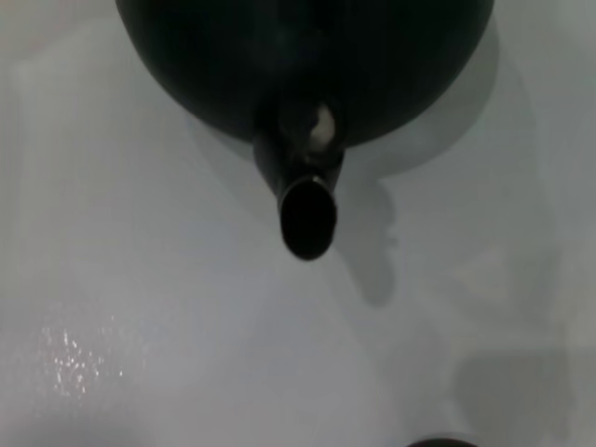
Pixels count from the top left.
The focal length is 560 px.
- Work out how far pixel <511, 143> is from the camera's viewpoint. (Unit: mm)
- 236 millimetres
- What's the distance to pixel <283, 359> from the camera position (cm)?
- 20.9 centimetres
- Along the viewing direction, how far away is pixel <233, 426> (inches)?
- 8.0 inches
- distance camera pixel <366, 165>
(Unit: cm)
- 23.1 centimetres
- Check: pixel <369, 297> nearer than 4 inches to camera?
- no
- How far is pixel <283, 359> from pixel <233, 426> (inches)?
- 1.1 inches
